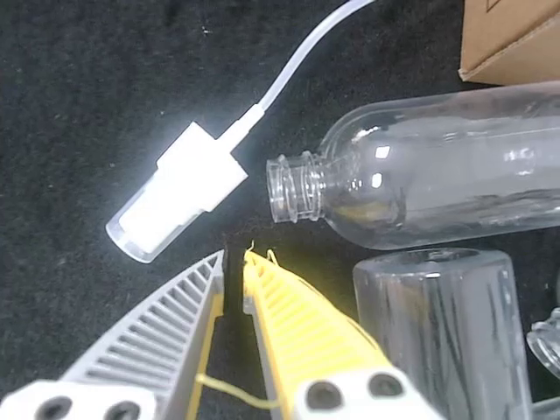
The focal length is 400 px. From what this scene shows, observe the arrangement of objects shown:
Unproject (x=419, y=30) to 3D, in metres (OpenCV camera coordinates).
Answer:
(0.055, -0.064, 0.147)

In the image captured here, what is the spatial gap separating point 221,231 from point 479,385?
0.288 feet

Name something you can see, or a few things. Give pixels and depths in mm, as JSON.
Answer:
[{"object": "bottle", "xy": [437, 175], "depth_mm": 104}]

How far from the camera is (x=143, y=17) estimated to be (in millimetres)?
146

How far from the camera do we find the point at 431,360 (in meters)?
0.097

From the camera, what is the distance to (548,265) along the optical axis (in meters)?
0.142

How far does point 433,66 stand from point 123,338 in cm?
13.5

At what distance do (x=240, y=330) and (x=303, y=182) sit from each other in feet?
0.193

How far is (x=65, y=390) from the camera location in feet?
0.238

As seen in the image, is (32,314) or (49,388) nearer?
(49,388)

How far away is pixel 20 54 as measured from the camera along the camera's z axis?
0.144m

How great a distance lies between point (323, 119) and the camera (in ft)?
0.472

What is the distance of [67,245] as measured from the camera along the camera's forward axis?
0.139 meters

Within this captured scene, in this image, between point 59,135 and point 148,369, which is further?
point 59,135

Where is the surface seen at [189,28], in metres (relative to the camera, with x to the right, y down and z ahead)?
(-0.029, -0.064, 0.146)

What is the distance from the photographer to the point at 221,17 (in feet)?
0.479

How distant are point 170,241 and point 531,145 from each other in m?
0.106

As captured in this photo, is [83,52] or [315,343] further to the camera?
[83,52]
